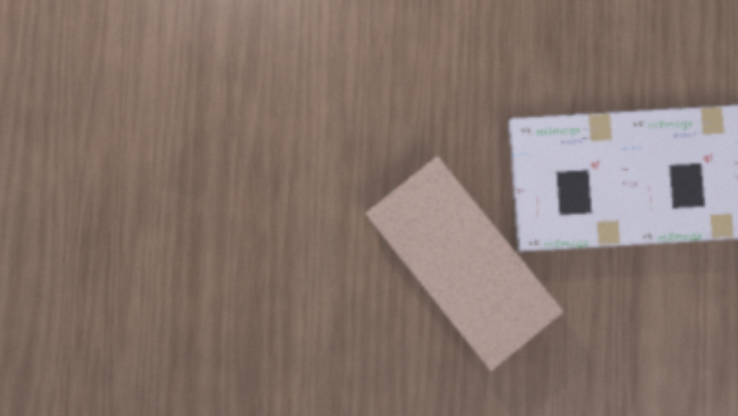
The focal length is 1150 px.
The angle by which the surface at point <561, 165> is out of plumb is 90 degrees.
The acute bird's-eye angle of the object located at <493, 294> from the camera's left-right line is 52 degrees.
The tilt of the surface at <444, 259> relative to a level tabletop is 0 degrees.
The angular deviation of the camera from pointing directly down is 6 degrees.
